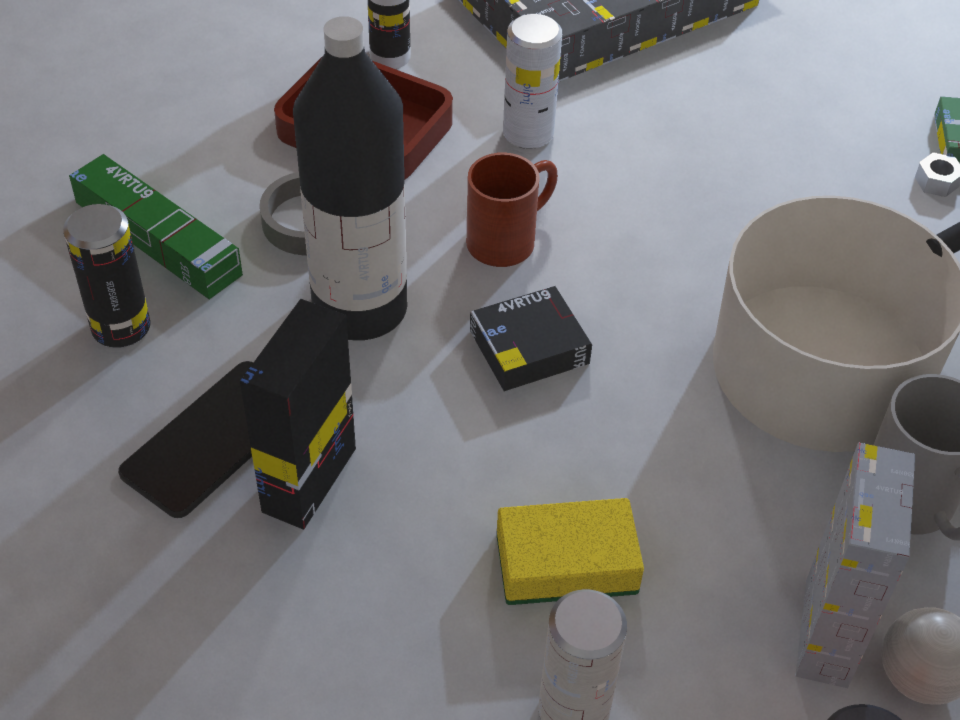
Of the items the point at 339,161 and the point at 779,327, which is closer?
the point at 339,161

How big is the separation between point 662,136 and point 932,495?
0.519 metres

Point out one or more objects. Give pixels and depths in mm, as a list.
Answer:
- phone (193,449): 1200 mm
- bottle (353,185): 1148 mm

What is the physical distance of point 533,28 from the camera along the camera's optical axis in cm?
137.8

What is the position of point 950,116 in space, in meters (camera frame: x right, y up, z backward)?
(0.486, 0.251, -1.474)

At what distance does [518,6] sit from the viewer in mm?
1523

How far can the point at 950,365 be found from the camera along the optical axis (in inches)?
50.81

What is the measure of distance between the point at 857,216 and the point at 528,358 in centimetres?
32.1

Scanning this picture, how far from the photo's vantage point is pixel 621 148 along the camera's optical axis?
1.470 m

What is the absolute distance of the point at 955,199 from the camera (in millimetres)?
1432

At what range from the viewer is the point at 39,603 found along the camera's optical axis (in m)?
1.111

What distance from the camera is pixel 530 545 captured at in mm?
1112

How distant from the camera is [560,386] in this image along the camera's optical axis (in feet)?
4.147

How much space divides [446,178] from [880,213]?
0.428 m

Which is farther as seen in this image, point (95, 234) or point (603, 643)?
point (95, 234)

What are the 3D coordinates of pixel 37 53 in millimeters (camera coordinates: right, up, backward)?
(-480, 332, -1547)

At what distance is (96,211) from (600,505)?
1.599 ft

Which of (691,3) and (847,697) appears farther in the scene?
(691,3)
